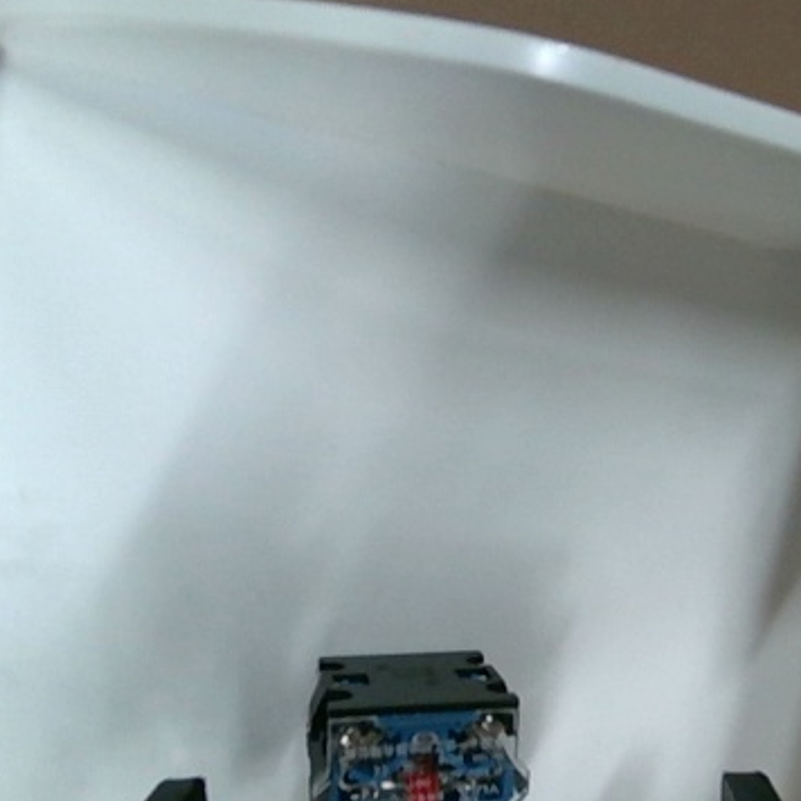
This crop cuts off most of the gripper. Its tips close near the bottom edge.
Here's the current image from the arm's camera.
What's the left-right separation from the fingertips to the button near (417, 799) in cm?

0.7 left

